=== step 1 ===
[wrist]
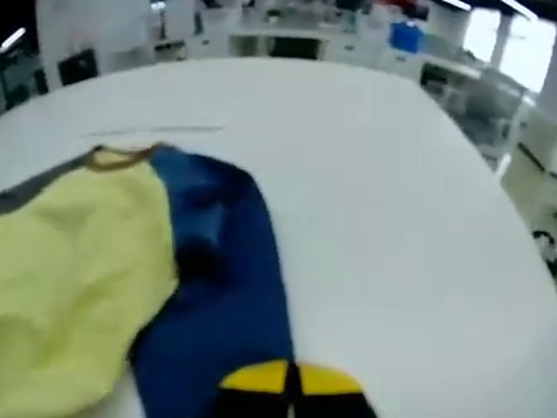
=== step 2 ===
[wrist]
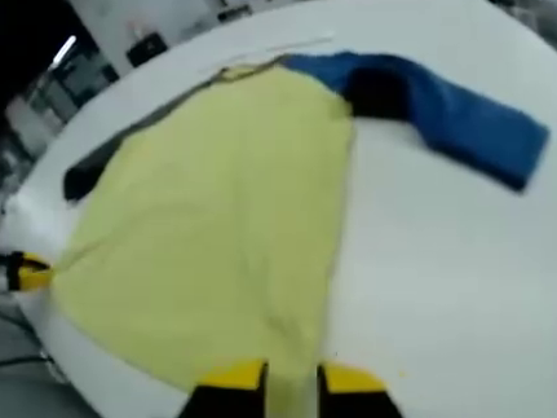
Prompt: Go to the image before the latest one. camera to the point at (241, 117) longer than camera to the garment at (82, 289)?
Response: yes

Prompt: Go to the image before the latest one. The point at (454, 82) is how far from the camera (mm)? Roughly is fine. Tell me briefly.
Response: Roughly 2297 mm.

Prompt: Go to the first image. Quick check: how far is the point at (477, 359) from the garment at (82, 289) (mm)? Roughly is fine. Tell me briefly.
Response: Approximately 306 mm.

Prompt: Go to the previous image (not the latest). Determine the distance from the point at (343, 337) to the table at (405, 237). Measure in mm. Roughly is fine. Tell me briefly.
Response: Roughly 117 mm in a straight line.

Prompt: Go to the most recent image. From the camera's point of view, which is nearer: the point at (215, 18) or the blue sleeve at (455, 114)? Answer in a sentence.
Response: The blue sleeve at (455, 114) is closer.

